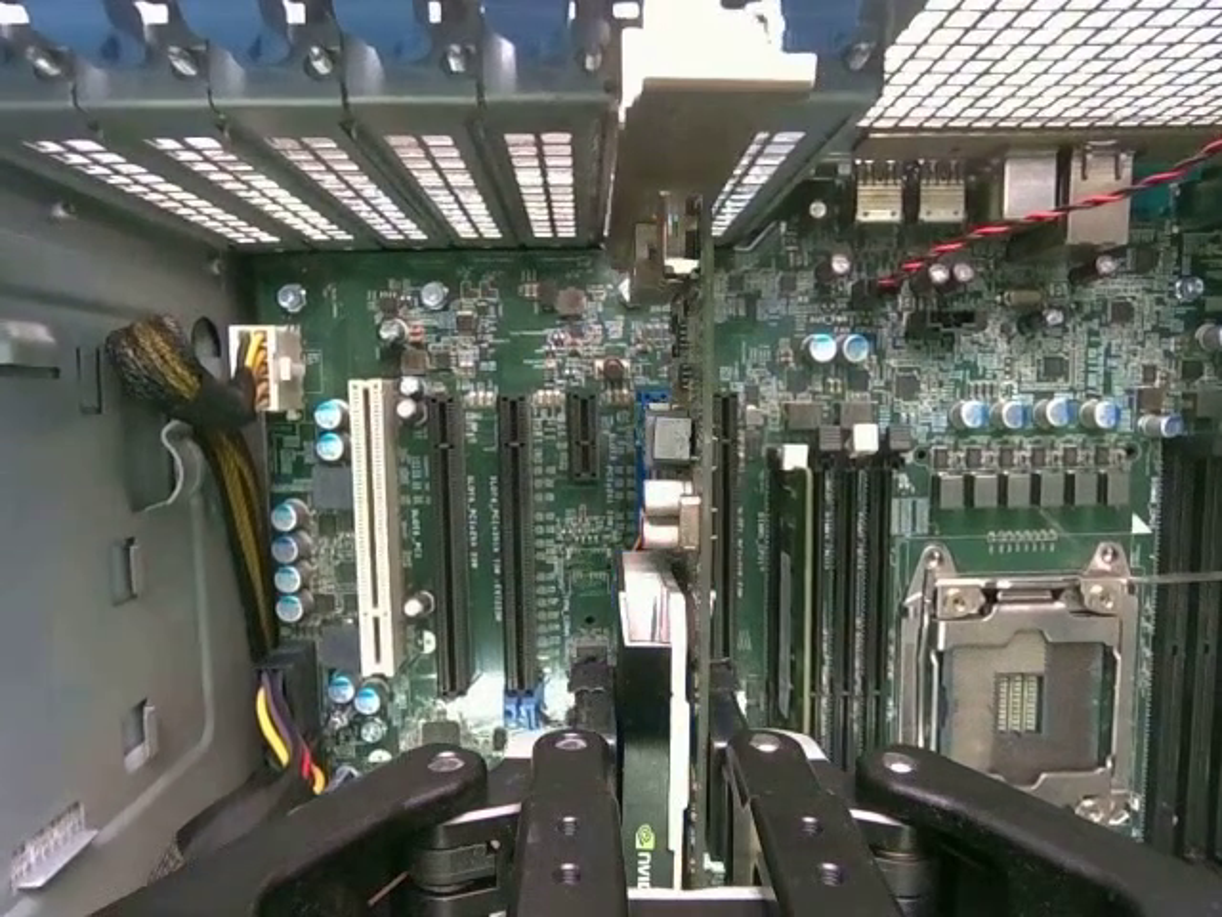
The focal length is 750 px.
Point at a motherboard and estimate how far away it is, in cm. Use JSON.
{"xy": [936, 491], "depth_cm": 22.6}
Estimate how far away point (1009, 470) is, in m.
0.229
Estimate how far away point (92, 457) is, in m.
0.156
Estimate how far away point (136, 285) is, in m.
0.171
